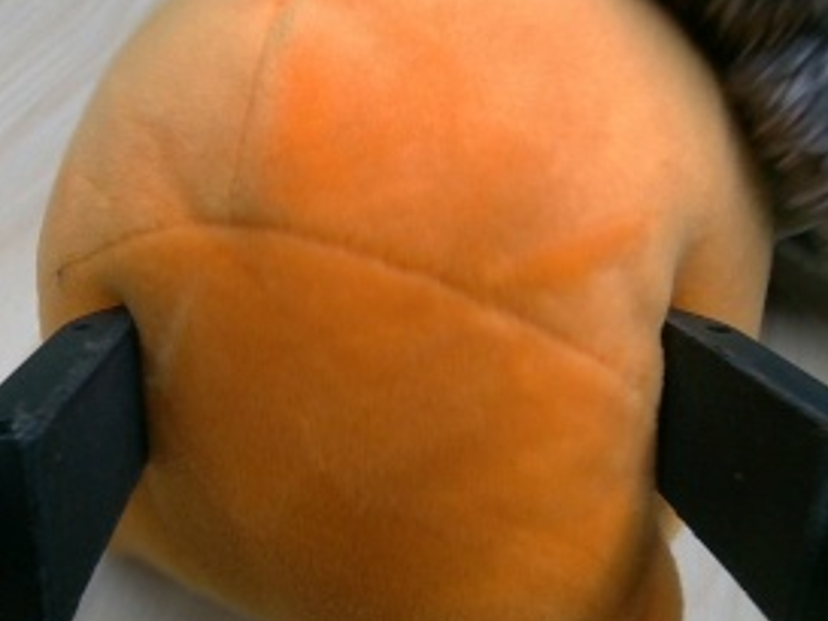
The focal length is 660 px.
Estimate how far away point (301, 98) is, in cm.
7.8
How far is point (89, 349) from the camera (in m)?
0.08
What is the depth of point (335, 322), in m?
0.08
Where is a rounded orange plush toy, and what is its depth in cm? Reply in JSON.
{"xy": [404, 195], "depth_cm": 7.5}
